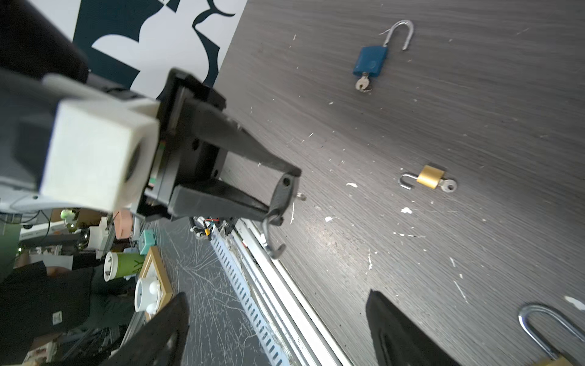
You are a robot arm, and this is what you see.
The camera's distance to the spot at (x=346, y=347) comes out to 10.9 inches.
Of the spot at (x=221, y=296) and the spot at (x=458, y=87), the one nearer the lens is the spot at (x=458, y=87).
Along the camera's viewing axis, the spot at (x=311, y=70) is 14.8 inches out.
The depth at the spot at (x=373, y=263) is 10.6 inches.
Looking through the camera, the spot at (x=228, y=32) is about 24.5 inches away.
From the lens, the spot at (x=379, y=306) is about 3.2 inches away.
